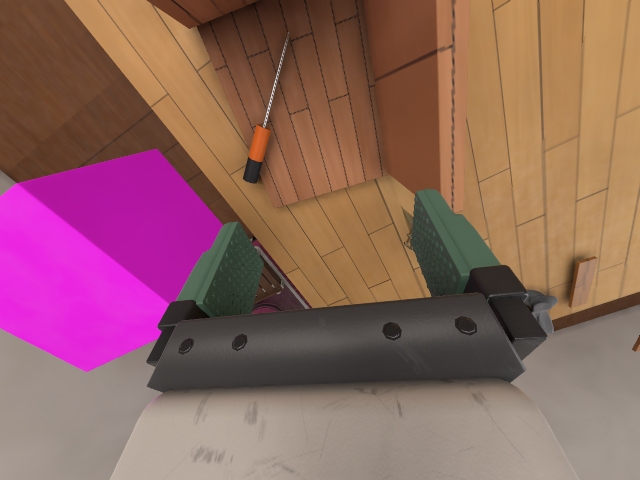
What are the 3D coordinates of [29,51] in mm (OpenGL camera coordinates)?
(-1355, 879, -1047)

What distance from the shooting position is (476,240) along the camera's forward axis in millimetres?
81

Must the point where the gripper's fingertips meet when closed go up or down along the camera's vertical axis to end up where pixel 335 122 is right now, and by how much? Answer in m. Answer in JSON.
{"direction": "up", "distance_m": 0.292}

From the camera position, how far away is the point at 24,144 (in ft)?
4.064

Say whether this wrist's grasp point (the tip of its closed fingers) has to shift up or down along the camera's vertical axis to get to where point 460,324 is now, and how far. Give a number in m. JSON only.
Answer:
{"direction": "down", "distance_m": 0.025}

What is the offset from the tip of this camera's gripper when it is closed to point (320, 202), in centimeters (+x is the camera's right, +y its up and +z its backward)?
(-0.3, 11.1, -55.8)

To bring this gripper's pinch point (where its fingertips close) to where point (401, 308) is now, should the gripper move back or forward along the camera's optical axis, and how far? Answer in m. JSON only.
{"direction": "back", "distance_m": 0.069}

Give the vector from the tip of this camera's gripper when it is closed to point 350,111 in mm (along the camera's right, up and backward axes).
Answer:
(71, 313, -424)

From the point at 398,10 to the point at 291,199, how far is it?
1.462ft

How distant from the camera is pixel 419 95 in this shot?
33.1 centimetres

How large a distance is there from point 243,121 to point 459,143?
48.3cm

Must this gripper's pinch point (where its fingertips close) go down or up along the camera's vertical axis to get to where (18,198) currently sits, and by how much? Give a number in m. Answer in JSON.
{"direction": "up", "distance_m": 0.031}

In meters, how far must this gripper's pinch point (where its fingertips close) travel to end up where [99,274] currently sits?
0.262

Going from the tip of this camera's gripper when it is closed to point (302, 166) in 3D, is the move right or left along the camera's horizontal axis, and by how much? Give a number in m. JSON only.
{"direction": "left", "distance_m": 0.053}

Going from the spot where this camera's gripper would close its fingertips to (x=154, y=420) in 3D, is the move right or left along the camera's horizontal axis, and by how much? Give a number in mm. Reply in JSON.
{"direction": "left", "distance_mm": 45}

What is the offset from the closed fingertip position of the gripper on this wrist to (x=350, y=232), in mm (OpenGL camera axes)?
(97, 21, -615)

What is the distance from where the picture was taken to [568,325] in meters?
2.193

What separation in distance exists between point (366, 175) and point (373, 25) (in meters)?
0.309

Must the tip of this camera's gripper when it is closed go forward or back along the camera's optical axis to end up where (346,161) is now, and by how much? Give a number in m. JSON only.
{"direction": "forward", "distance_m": 0.483}

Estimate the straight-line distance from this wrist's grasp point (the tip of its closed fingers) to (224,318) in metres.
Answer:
0.075
